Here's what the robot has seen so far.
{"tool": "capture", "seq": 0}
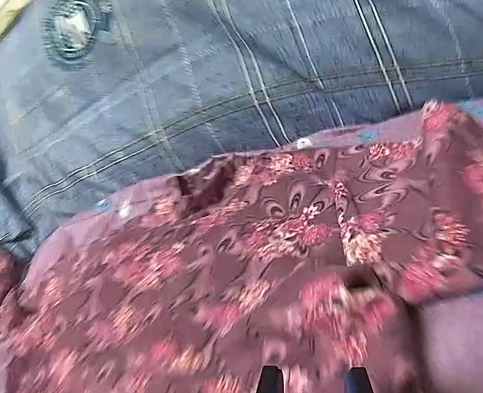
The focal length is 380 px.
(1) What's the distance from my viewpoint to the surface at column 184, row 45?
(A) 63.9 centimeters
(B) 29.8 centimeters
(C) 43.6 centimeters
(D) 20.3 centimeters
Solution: C
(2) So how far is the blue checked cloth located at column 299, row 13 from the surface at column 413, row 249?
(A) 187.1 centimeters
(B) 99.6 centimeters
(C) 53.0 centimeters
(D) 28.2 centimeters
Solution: D
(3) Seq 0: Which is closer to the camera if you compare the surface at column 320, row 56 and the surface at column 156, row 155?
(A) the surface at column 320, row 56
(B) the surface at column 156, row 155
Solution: A
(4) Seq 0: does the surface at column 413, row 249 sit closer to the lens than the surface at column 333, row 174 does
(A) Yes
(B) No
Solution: A
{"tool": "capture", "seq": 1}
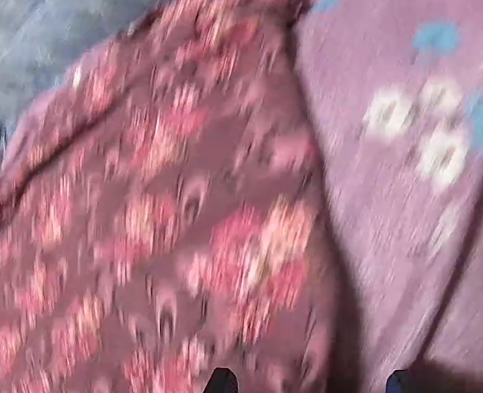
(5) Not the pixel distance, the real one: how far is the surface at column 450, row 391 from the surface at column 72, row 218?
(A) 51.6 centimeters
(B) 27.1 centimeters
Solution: B
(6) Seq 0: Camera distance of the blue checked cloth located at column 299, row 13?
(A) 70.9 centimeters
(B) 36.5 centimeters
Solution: B
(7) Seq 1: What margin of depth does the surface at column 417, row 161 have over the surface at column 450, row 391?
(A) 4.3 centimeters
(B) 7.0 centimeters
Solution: A
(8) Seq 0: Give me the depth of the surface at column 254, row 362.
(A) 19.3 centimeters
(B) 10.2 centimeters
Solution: A
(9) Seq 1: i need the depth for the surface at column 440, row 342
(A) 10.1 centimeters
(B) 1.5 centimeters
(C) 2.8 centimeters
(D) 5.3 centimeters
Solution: A
